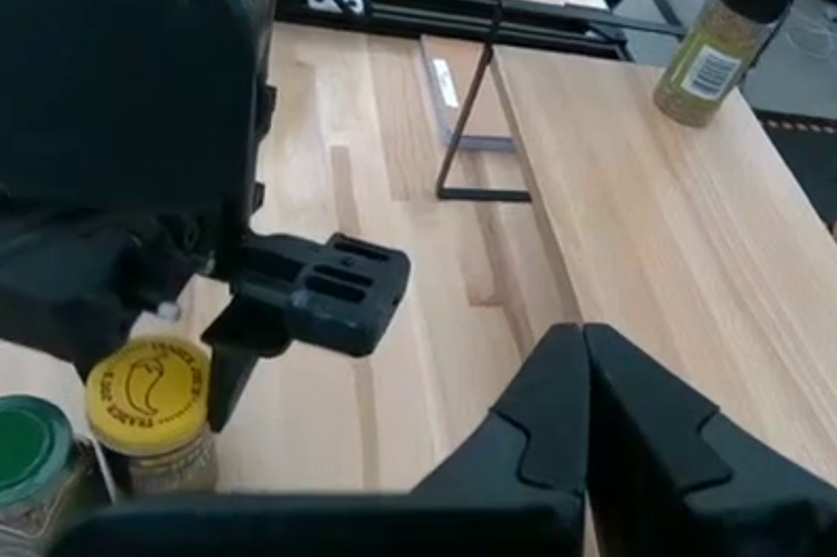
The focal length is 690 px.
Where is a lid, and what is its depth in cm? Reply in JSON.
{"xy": [149, 382], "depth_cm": 28.5}
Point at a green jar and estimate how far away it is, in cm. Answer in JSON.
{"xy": [13, 475], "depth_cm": 25.3}
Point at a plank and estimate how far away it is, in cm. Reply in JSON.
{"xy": [691, 242], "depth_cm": 39.3}
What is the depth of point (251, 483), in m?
0.380
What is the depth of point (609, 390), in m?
0.080
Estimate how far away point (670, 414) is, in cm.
7.3
